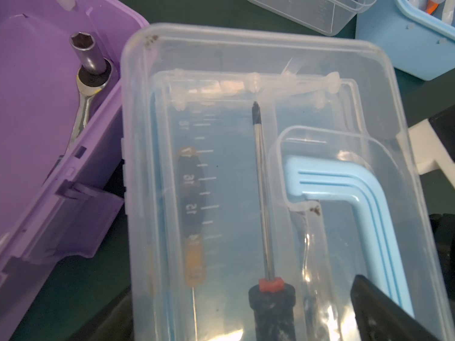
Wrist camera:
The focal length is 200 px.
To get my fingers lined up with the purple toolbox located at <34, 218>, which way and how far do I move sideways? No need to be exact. left 5 in
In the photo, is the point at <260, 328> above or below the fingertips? below
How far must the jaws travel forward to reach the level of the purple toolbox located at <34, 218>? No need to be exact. 1 in
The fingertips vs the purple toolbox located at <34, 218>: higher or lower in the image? lower
